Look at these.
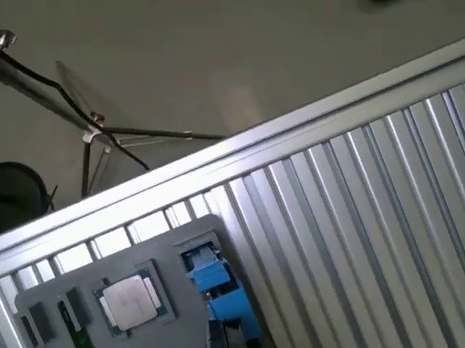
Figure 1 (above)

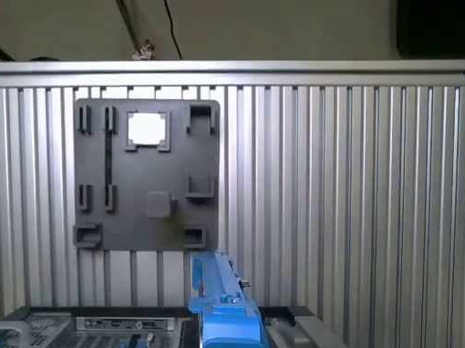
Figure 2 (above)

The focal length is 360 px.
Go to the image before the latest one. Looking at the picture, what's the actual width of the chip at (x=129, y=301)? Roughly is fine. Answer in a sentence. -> My estimate is 5 cm.
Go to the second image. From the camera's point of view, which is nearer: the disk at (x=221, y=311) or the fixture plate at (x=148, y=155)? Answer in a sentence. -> The disk is in front.
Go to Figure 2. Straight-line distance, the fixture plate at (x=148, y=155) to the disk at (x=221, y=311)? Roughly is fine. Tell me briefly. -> Best guess: 41 cm.
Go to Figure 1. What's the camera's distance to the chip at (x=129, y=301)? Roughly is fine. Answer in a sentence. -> It's roughly 32 cm from the lens.
